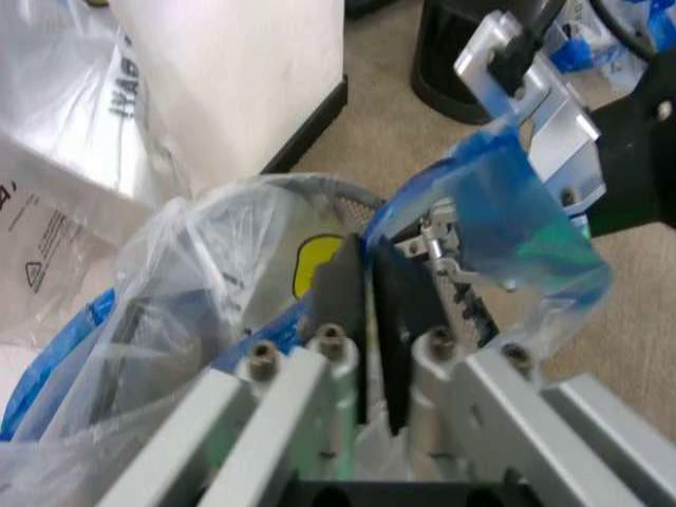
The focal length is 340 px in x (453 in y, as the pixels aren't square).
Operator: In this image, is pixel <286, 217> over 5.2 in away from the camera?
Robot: yep
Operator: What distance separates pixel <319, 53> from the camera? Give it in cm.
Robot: 64.2 cm
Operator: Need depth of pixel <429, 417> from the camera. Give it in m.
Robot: 0.084 m
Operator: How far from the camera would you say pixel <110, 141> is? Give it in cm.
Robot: 29.2 cm
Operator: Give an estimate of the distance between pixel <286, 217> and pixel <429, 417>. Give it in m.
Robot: 0.168 m
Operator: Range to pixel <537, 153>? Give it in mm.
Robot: 176 mm
